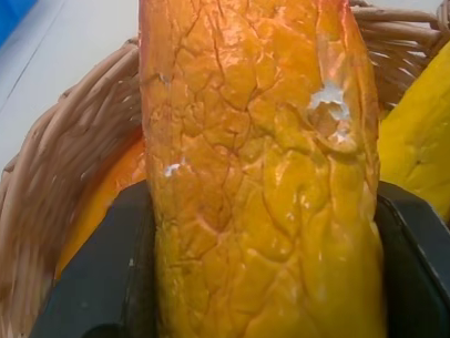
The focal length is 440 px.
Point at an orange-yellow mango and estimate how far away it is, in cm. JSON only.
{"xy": [259, 177], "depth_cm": 6.6}
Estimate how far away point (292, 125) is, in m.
0.068
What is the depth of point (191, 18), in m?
0.078
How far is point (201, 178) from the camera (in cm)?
6.8
